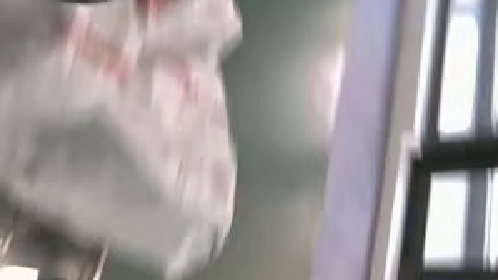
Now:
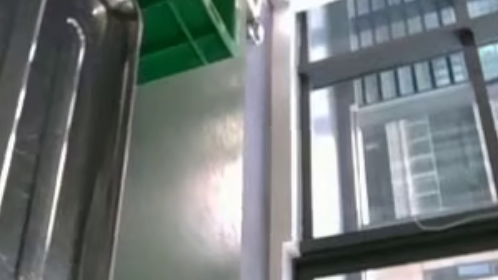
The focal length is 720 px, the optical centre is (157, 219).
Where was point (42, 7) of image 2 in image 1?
out of view
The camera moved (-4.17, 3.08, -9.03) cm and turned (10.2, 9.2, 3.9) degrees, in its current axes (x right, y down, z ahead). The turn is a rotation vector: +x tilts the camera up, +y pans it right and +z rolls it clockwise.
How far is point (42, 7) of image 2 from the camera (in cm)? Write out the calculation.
Match in image 1: out of view, so can't triangulate
Depth ≈ 41.8 cm
